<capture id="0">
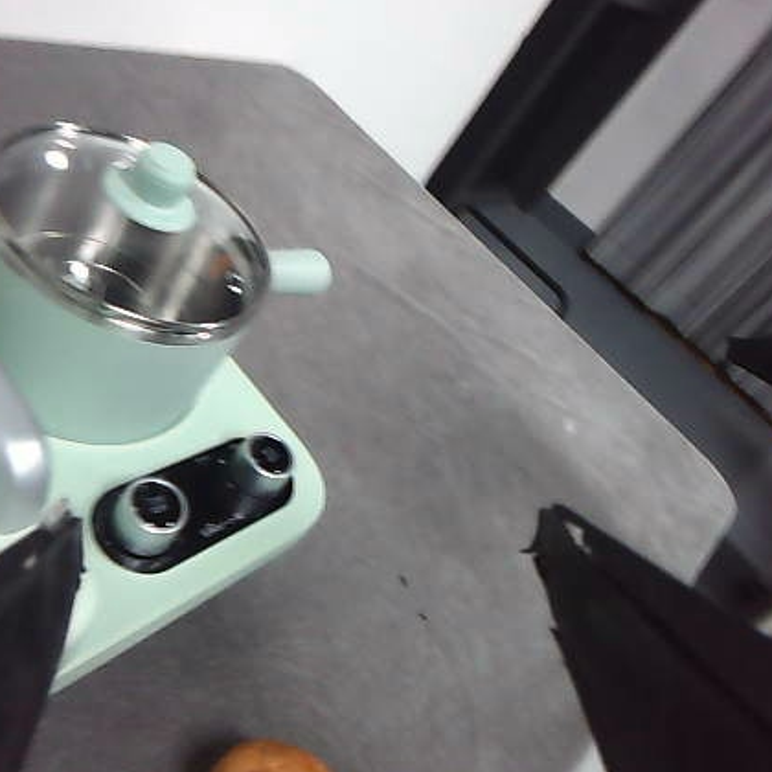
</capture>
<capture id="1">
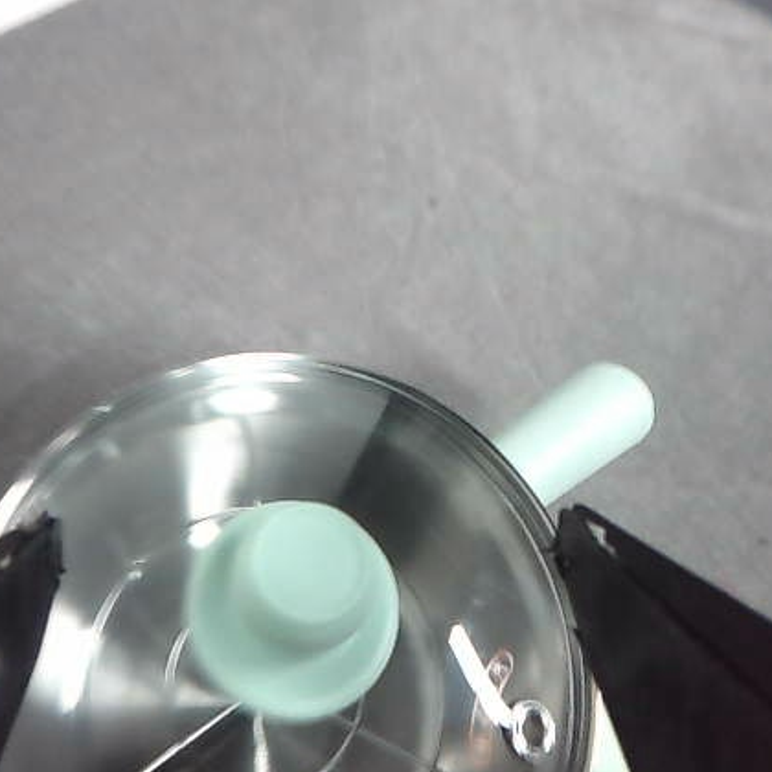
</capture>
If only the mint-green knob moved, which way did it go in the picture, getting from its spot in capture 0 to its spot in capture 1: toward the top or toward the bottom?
toward the bottom
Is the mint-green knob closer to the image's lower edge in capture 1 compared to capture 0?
yes
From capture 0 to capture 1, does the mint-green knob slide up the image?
no
